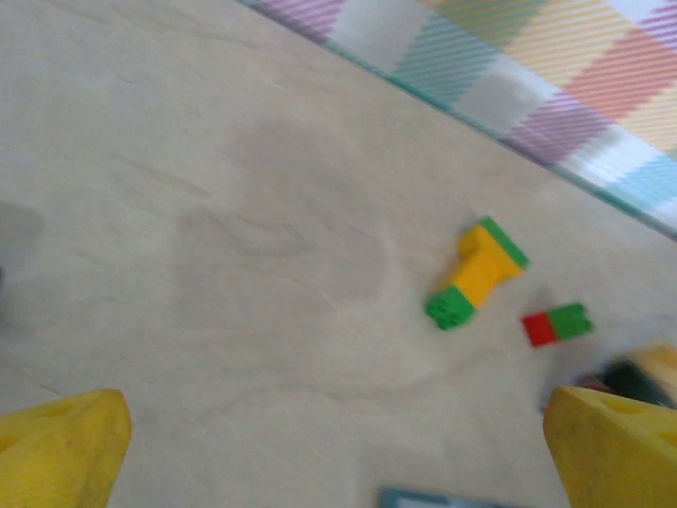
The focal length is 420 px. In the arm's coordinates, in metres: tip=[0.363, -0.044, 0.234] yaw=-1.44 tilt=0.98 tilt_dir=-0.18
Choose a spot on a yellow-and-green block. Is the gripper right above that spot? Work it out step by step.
Yellow-and-green block: pixel (476, 273)
Spot straight below the gripper: (196, 444)
Error right in the picture ~ 0.223 m
Error up in the picture ~ 0.142 m
Picture right, in the arm's axes = (cos(yaw), sin(yaw)) = (cos(-1.44), sin(-1.44)) = (0.130, -0.991)
Picture up, in the arm's axes = (-sin(yaw), cos(yaw)) = (0.991, 0.130)
Move = error right * picture right + error up * picture up = 0.223 * (0.130, -0.991) + 0.142 * (0.991, 0.130) = (0.170, -0.203) m
New position = tip + move = (0.363, -0.044) + (0.170, -0.203) = (0.533, -0.247) m
Distance to move = sqrt(0.170**2 + (-0.203)**2) = 0.265 m
Lined up (within 0.02 m)? 0.265 >= 0.02, so no
